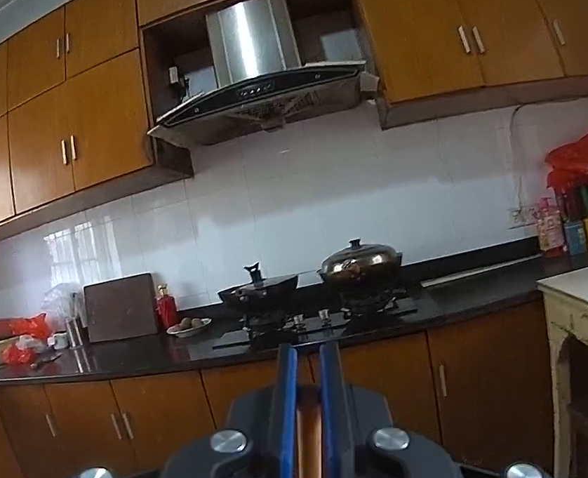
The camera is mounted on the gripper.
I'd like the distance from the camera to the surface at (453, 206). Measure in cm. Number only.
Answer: 173.3
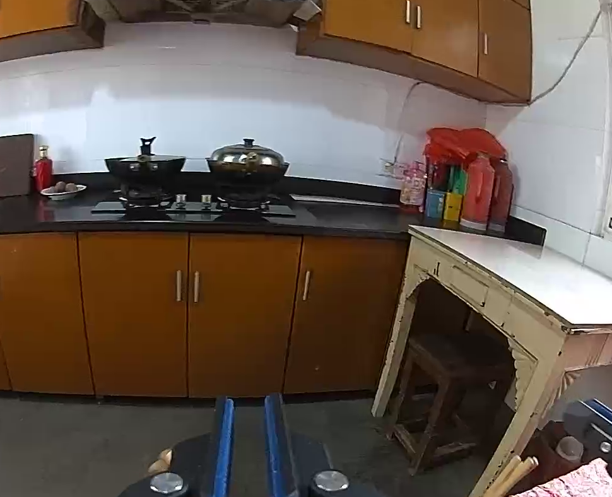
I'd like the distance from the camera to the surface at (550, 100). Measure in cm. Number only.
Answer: 147.9
